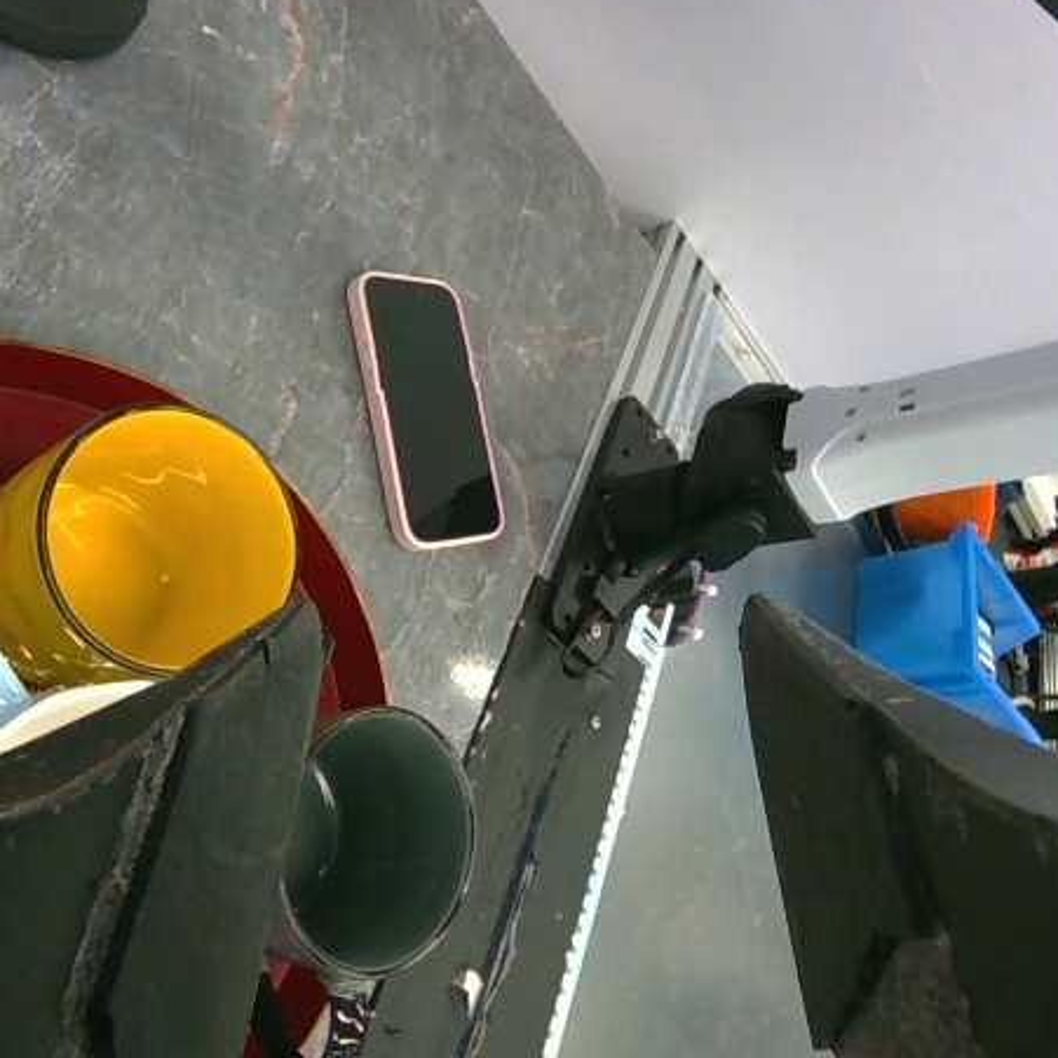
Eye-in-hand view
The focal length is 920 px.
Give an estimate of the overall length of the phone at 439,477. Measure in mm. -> 152 millimeters.
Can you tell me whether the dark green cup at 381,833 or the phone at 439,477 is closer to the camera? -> The dark green cup.
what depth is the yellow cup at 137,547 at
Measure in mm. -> 357 millimeters.
